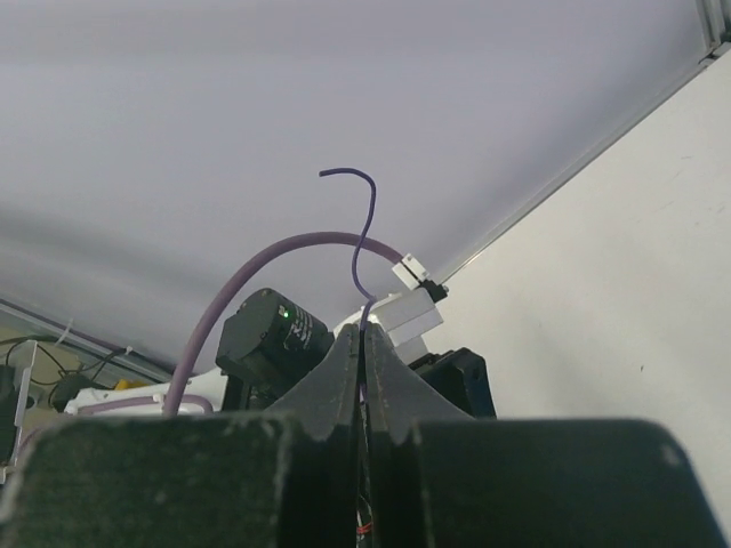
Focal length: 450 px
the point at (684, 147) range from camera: 22 in
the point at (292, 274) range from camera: 29 in
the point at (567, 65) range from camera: 25 in
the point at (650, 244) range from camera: 21 in
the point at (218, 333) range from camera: 30 in
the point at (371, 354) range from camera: 4 in
